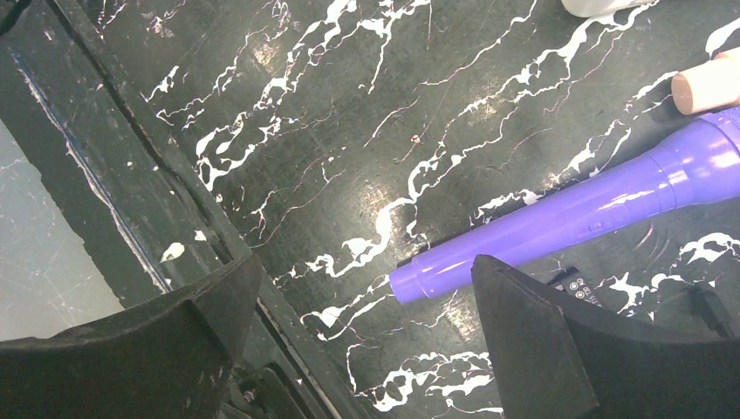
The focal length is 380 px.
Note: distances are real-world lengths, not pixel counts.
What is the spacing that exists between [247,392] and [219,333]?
0.259 metres

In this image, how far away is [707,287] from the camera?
0.232 m

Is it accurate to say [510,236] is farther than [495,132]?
No

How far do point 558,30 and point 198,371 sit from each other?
270mm

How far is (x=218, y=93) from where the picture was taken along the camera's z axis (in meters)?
0.311

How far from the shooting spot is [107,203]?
35.3cm

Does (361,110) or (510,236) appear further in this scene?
(361,110)

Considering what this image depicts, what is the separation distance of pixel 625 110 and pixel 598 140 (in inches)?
0.91

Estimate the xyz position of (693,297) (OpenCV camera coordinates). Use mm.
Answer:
(202, 53, 235)

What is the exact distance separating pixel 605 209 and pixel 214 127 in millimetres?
291

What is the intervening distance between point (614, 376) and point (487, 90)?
0.739 ft

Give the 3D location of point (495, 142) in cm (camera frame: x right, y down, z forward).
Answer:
(8.5, -4.8, 25.7)

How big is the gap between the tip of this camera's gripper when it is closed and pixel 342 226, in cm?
14.5

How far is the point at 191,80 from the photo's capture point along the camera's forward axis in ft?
1.038

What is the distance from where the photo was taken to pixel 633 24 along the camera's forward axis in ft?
0.753

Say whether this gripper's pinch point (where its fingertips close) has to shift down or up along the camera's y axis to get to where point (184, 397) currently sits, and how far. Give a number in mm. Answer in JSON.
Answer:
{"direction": "down", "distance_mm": 25}

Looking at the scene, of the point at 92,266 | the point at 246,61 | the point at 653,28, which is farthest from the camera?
the point at 92,266

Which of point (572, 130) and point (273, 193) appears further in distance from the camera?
point (273, 193)

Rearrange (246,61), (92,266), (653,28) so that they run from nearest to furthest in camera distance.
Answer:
(653,28), (246,61), (92,266)

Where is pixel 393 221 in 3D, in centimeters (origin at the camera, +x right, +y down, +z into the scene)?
(1.7, 0.6, 28.2)

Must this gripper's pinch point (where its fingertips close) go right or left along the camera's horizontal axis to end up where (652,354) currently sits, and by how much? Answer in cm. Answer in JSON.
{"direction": "right", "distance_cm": 4.3}

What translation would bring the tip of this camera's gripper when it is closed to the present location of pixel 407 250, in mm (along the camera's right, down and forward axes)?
(29, 9, 132)

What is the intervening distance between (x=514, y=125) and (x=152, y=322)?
239 mm

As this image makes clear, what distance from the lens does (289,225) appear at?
0.305 meters

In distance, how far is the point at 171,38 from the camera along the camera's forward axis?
0.318 m

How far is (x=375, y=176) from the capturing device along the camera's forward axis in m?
0.282

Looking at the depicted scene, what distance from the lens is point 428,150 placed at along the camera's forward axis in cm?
27.0
